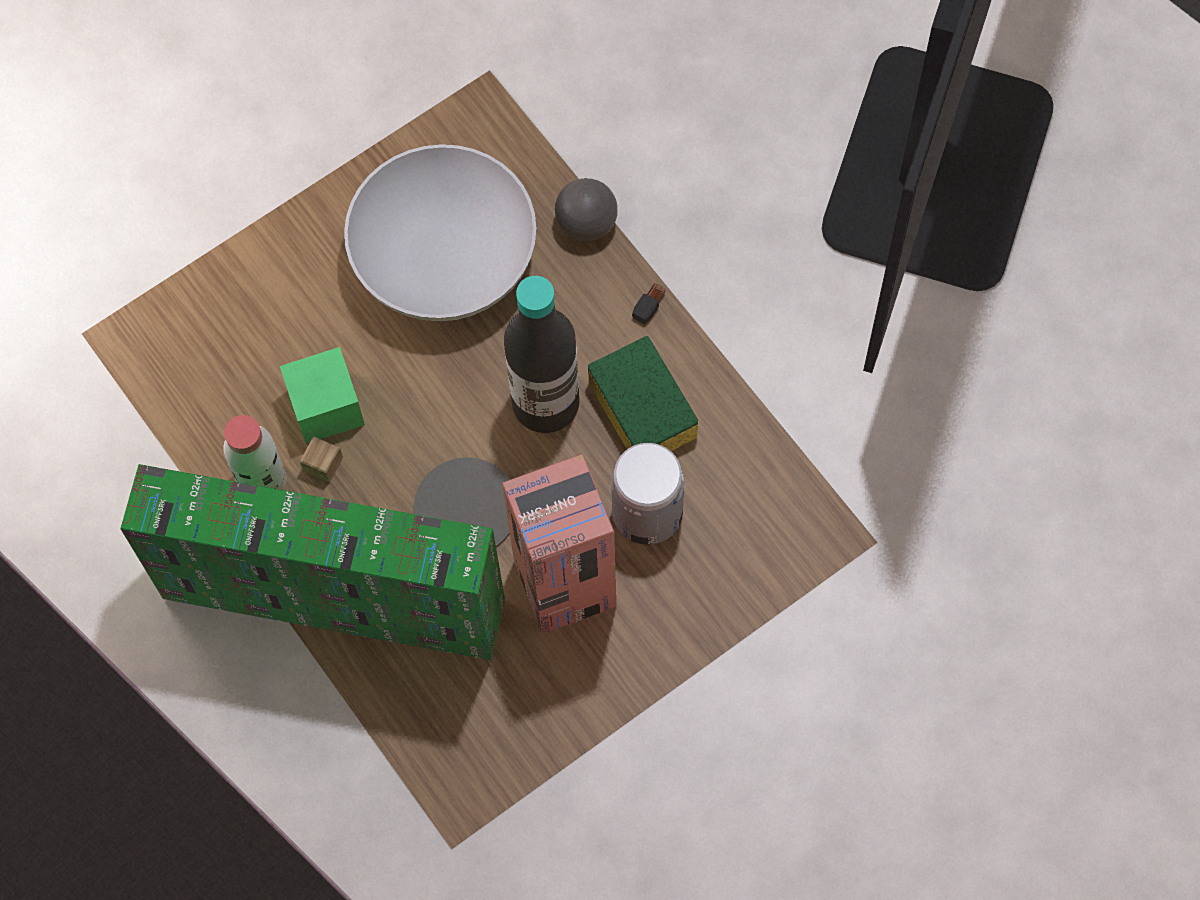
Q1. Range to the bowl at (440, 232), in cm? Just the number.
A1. 222

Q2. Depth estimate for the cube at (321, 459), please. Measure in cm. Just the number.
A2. 212

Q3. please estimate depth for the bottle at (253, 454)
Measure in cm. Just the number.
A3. 205

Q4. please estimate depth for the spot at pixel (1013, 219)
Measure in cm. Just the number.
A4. 221

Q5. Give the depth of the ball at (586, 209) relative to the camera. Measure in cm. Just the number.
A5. 217

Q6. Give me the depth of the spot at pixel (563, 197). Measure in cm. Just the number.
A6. 218

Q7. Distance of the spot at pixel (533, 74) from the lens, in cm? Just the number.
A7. 229

